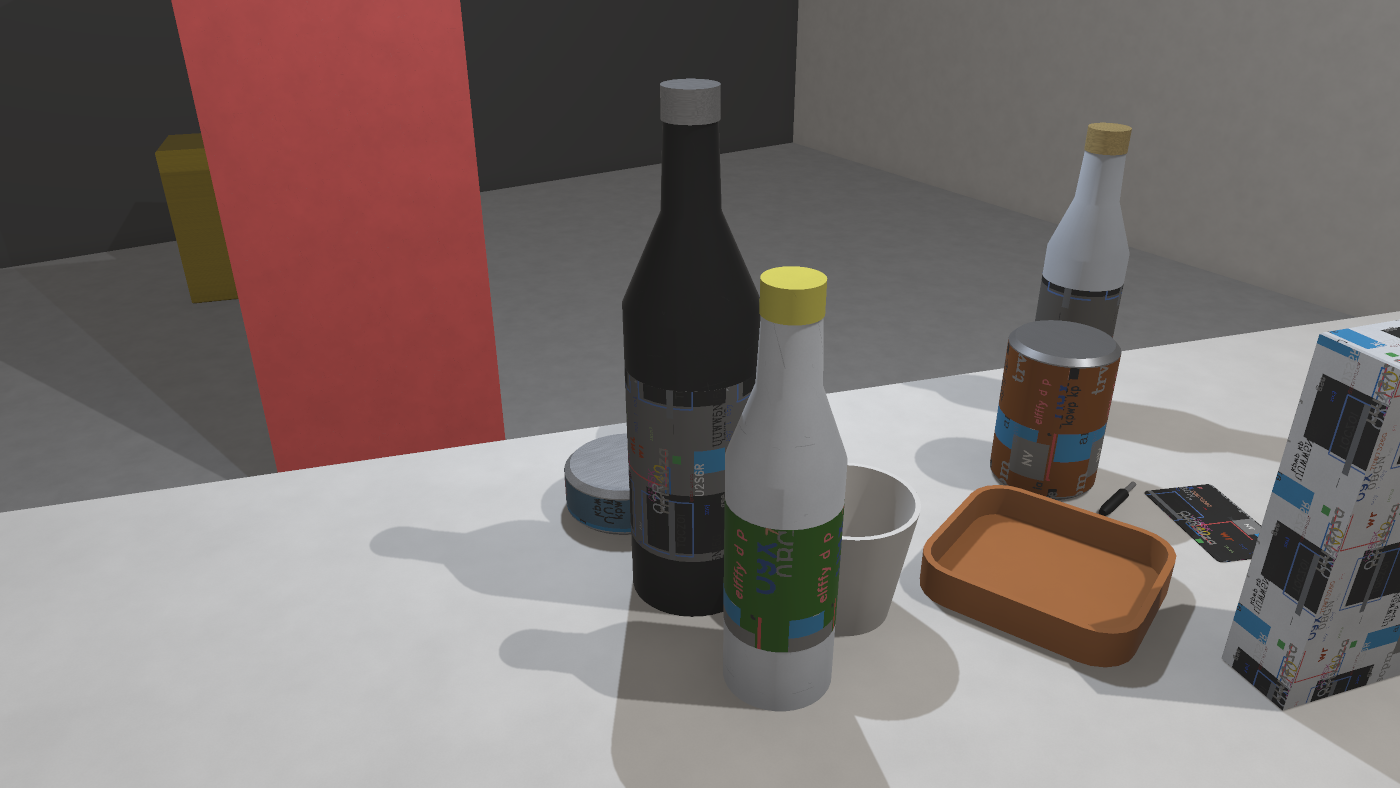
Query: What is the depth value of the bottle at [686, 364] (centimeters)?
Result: roughly 52.1 centimetres
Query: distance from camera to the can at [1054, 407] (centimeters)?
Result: roughly 67.3 centimetres
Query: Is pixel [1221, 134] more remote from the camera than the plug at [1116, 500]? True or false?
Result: true
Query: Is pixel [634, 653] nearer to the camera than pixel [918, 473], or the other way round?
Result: pixel [634, 653]
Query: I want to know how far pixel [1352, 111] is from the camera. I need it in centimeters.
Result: roughly 281.7 centimetres
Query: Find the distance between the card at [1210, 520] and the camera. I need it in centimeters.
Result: roughly 68.4 centimetres
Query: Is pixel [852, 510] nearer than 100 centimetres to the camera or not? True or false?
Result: true
